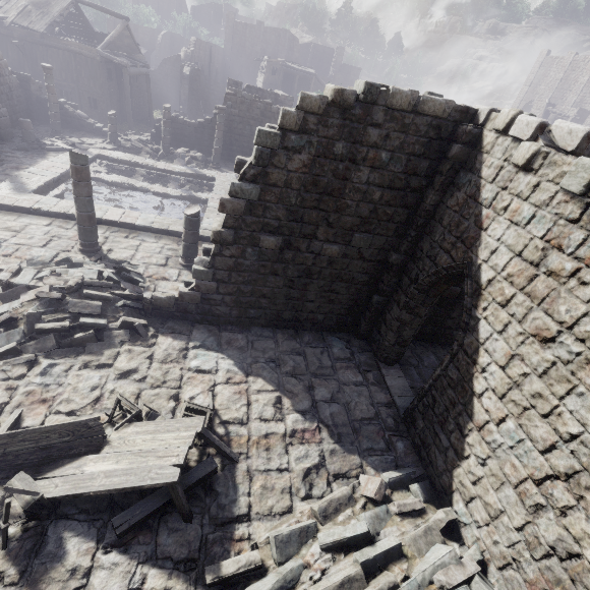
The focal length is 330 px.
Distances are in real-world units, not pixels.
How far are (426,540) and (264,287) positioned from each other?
6.67 metres

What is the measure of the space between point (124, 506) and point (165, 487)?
2.35 feet

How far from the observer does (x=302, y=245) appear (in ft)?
29.2

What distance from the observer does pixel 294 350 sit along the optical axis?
9.81 meters

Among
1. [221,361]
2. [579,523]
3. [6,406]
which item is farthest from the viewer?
[221,361]

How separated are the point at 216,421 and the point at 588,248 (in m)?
7.43

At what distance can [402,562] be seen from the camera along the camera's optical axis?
212 inches

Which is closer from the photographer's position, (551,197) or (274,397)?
(551,197)

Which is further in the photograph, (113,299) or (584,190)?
(113,299)

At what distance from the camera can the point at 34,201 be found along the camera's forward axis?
1270cm

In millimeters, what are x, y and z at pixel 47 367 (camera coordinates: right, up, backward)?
(-5737, -1684, -7302)

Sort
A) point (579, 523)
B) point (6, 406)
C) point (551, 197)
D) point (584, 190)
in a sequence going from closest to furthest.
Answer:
point (579, 523)
point (584, 190)
point (551, 197)
point (6, 406)

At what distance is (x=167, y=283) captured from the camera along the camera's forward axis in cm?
1102

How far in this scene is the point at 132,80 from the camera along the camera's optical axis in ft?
107

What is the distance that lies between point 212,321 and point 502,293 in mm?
7459

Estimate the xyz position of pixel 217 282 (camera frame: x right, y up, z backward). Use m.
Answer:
(-2.22, 0.36, -9.16)

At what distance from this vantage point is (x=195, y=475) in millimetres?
6067

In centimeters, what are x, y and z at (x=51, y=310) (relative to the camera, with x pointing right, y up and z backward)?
(-626, -41, -810)

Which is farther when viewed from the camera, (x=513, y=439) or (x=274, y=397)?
(x=274, y=397)

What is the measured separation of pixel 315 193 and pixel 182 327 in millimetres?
5366

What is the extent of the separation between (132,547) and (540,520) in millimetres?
6331

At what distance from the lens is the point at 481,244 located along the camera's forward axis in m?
6.70

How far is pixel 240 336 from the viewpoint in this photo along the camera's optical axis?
9805mm
